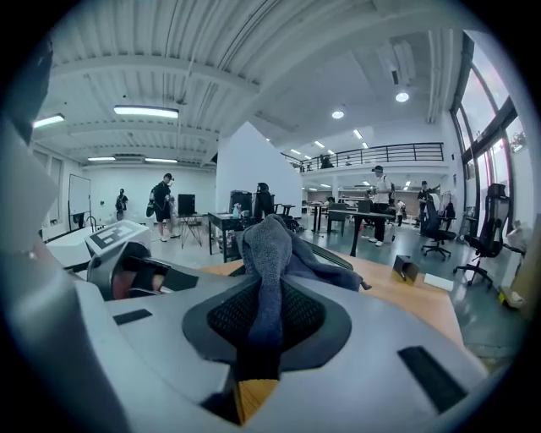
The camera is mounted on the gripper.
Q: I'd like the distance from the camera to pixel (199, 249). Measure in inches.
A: around 103.9 in
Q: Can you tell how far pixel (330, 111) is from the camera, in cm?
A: around 436.0 cm
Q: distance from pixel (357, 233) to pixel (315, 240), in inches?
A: around 53.0 in
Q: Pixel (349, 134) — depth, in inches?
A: around 189.9 in
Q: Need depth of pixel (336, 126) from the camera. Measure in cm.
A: around 494.4 cm
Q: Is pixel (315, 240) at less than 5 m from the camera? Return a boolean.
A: true
